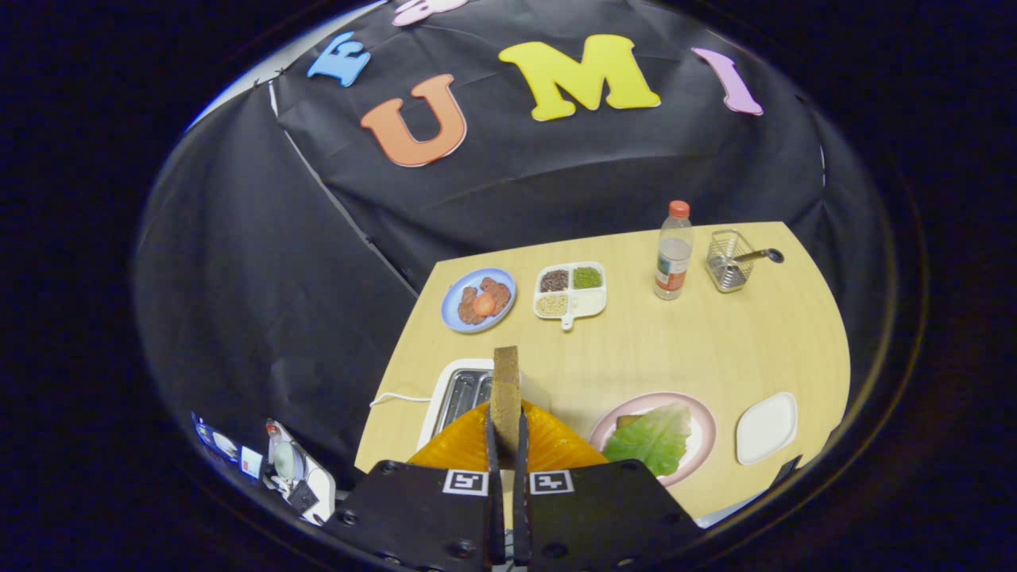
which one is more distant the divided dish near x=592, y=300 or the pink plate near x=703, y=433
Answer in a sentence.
Looking at the divided dish near x=592, y=300 and the pink plate near x=703, y=433, the one further back is the divided dish.
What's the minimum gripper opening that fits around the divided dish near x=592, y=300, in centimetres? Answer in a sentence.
The divided dish near x=592, y=300 is roughly 16.1 centimetres across.
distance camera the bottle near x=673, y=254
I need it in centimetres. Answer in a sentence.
The bottle near x=673, y=254 sits 37.9 centimetres from the camera.
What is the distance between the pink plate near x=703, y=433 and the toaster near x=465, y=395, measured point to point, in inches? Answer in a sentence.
The 3D distance between the pink plate near x=703, y=433 and the toaster near x=465, y=395 comes to 15.2 inches.
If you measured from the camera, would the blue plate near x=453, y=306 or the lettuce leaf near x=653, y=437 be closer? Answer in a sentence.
Weighing the blue plate near x=453, y=306 against the lettuce leaf near x=653, y=437 for camera distance, the nearer is the lettuce leaf.
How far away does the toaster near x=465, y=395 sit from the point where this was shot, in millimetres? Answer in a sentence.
From where the picture was taken, the toaster near x=465, y=395 is about 321 millimetres away.
